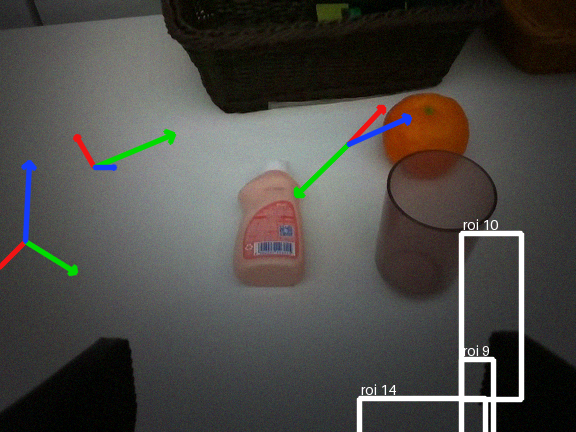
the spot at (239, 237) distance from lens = 41.6 centimetres.
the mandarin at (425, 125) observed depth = 45.8 centimetres.
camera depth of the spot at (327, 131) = 52.0 centimetres.
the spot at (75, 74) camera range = 56.1 centimetres.
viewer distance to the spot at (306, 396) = 36.8 centimetres.
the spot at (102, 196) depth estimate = 46.7 centimetres.
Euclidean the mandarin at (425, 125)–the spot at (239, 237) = 18.2 centimetres.
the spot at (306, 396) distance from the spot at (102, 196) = 24.1 centimetres.
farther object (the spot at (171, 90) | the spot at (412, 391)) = The spot at (171, 90).
